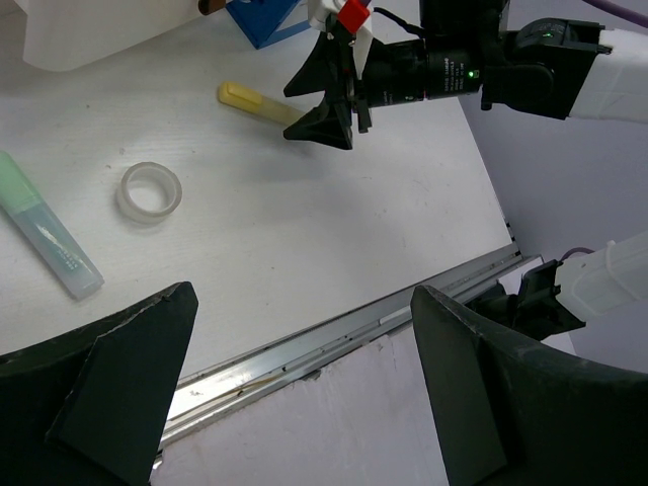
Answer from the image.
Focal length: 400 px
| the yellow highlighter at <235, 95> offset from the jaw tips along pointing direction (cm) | 30.8 |
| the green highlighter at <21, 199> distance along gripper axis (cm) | 11.8 |
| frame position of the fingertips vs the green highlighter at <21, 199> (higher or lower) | lower |
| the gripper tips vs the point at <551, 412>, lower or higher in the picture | higher |
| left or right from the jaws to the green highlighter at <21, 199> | left |
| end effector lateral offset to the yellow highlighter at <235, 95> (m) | 0.083 left |
